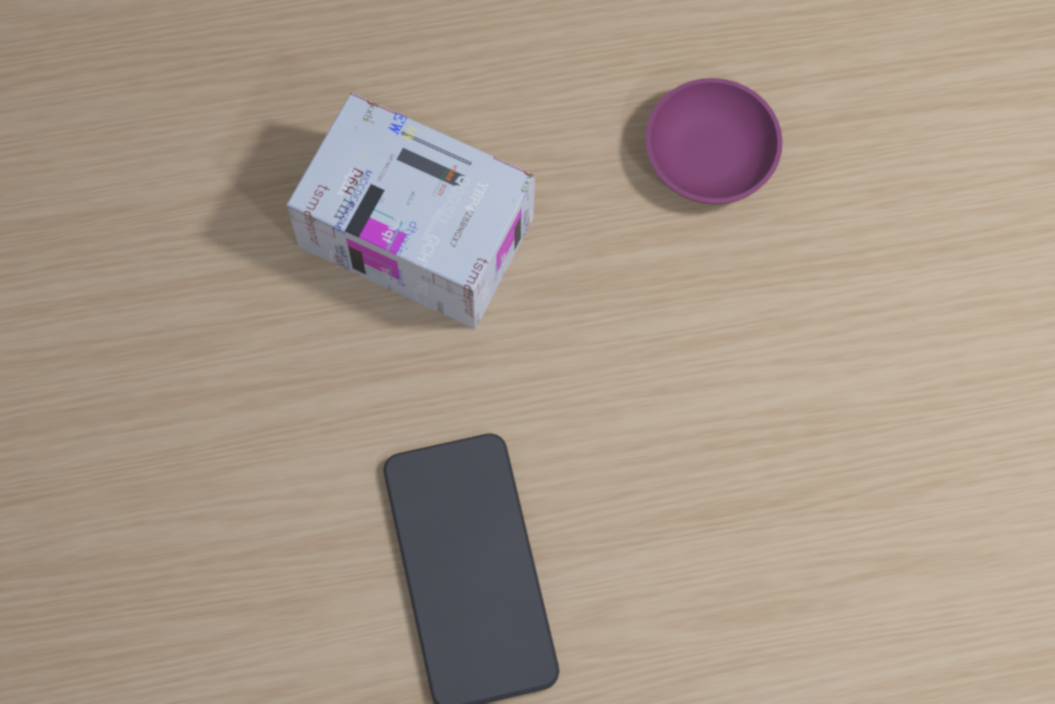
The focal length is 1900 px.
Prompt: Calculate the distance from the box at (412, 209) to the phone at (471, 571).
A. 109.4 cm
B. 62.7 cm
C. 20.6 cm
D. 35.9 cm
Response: C.

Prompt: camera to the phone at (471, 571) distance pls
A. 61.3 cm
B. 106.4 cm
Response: B.

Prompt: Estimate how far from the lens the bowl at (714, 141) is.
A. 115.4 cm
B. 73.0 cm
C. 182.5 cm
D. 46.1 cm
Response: A.

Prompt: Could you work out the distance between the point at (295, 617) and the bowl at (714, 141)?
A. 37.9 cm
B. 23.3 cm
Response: A.

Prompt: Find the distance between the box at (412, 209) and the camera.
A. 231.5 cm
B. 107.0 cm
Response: B.

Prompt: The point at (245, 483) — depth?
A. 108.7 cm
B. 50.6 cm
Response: A.

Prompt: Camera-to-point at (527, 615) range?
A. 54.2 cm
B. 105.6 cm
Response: B.

